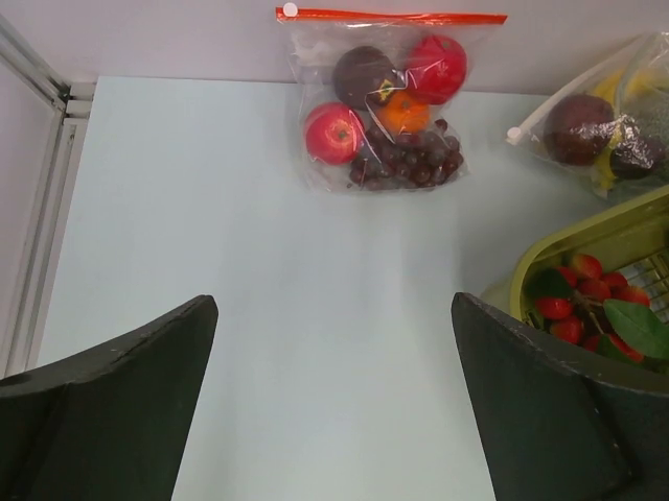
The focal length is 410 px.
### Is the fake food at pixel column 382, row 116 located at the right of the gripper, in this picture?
yes

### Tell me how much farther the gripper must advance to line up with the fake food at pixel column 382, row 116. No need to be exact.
14 in

